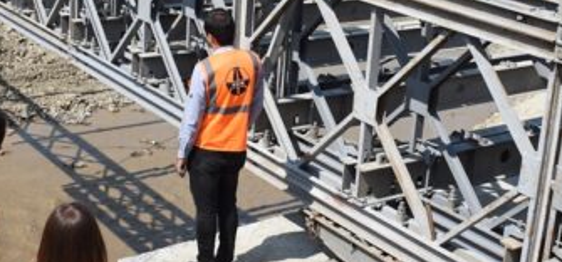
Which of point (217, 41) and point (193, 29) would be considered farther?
point (193, 29)

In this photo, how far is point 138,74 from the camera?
8260 mm

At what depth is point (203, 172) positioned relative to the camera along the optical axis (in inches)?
251

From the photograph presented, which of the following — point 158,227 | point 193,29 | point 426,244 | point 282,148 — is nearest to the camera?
point 426,244

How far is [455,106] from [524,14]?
2.71 meters

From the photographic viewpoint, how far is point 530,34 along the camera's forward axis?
491cm

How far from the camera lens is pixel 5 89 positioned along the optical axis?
629 inches

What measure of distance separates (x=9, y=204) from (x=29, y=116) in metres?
3.09

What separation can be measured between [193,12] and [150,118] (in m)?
7.67

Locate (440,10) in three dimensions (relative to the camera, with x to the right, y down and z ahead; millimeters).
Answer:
(911, -685, 5417)

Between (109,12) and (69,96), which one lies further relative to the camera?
(69,96)

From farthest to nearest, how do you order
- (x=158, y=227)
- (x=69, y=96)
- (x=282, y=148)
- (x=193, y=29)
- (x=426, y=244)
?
(x=69, y=96), (x=158, y=227), (x=193, y=29), (x=282, y=148), (x=426, y=244)

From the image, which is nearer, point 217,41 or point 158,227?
point 217,41

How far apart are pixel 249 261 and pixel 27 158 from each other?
7324mm

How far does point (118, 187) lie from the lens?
41.9ft

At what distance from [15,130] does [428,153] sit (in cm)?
918

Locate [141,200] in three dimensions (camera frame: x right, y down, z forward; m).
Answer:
(-1.77, 0.88, 12.38)

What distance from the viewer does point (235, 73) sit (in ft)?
20.5

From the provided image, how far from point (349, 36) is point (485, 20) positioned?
3254 mm

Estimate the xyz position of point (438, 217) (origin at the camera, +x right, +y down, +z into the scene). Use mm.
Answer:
(1002, 548, 6080)

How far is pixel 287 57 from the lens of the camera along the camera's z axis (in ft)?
23.5

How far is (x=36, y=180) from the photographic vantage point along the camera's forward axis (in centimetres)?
1288

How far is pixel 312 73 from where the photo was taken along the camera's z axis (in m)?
7.21
